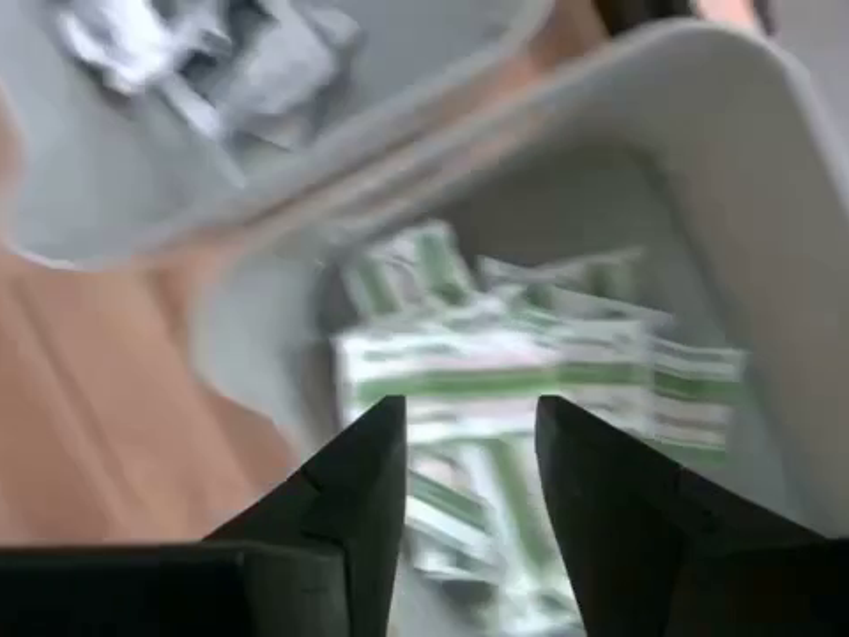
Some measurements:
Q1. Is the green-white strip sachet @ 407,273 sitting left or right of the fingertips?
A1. Looks like left.

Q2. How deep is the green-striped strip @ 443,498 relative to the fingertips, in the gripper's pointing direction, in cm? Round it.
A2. I'd say 4 cm.

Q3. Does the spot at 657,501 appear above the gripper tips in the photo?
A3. No.

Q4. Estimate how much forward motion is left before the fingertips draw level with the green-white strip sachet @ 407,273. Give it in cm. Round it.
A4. 7 cm in the pointing direction.

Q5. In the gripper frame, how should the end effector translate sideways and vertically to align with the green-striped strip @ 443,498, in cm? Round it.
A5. It's 1 cm to the left and 5 cm down in the gripper's frame.

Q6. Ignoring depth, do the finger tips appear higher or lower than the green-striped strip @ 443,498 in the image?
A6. The finger tips are higher in the image.

